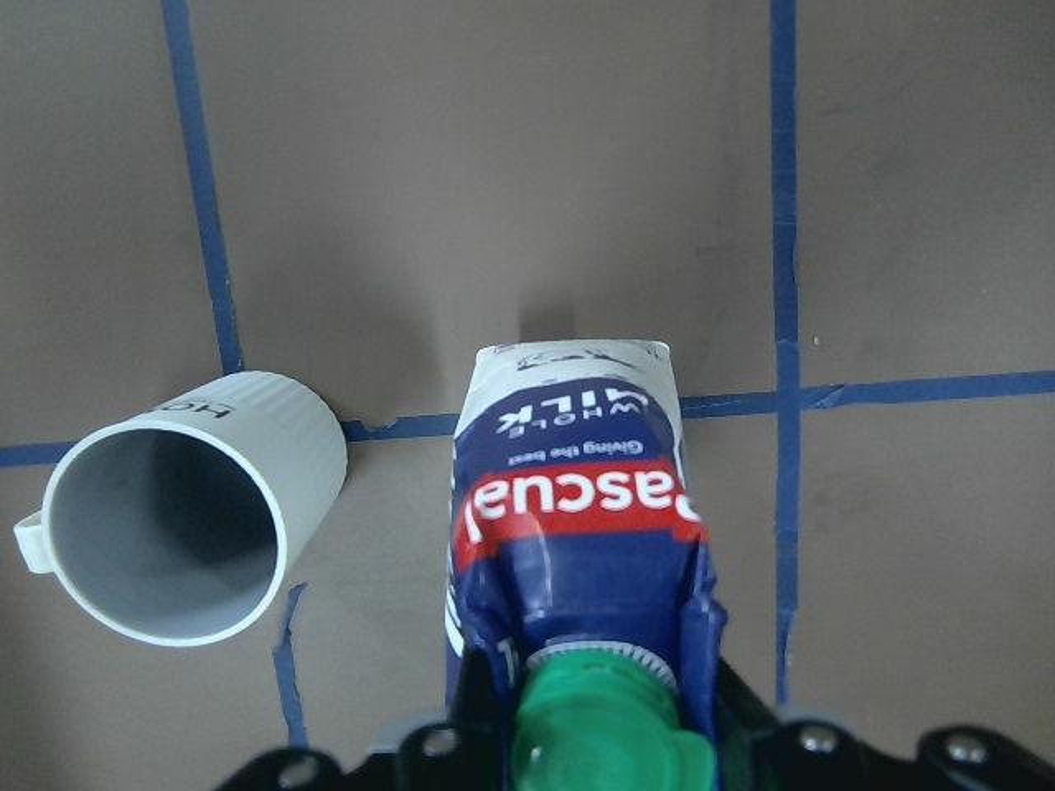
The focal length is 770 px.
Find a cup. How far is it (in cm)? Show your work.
Location: (173, 523)
Opposite edges: (104, 621), (273, 373)
Span in pixels = sqrt((273 - 104)**2 + (621 - 373)**2) = 300 px
Real span ~ 11.4 cm
Depth = focal length * real span / span in pixels = 770 * 11.4 / 300 = 29.3 cm
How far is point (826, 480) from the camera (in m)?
0.345
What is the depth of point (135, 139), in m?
0.320
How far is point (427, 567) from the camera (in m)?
0.362
